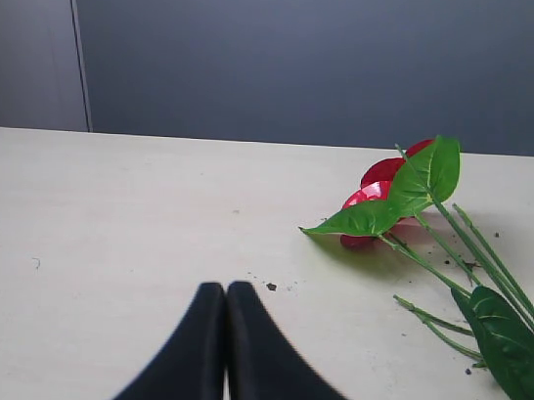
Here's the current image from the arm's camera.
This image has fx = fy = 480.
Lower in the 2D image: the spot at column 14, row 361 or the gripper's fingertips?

The spot at column 14, row 361 is lower in the 2D image.

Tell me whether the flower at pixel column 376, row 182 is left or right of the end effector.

The flower at pixel column 376, row 182? right.

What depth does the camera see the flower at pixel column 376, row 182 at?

Close to 0.489 metres.

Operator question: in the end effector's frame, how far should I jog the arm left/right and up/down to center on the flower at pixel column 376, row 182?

It's 0.157 metres to the right and 0.092 metres down.

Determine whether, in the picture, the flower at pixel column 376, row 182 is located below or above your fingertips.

The flower at pixel column 376, row 182 appears above the fingertips in the picture.

